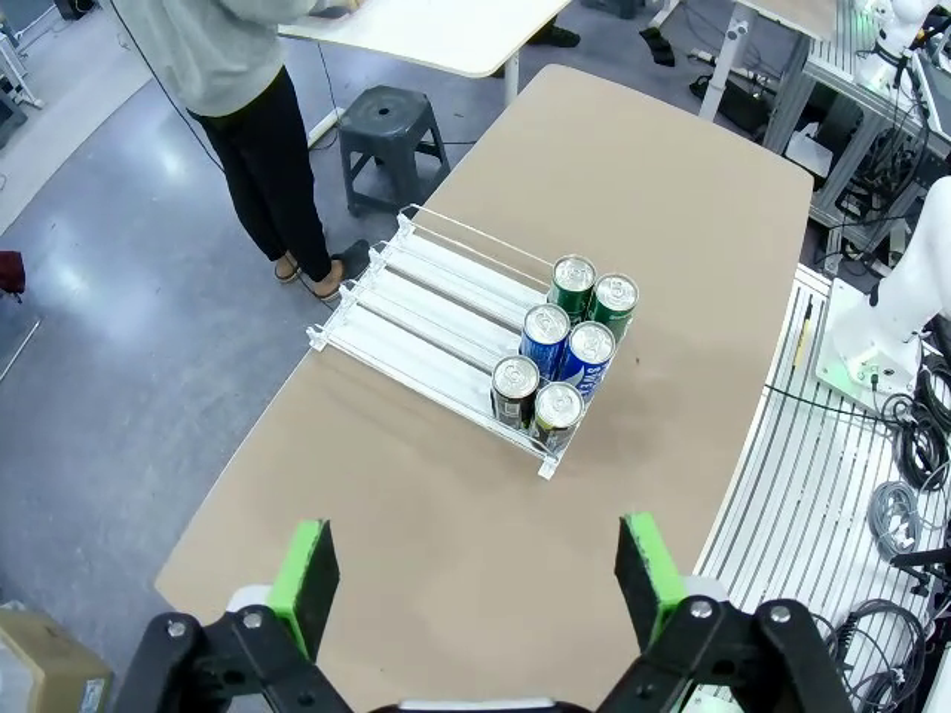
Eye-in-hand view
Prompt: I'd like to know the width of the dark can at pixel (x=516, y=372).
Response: 47 millimetres

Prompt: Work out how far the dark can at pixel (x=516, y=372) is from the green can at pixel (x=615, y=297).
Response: Roughly 144 millimetres in a straight line.

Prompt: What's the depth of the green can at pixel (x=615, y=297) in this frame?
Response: 596 millimetres from the camera.

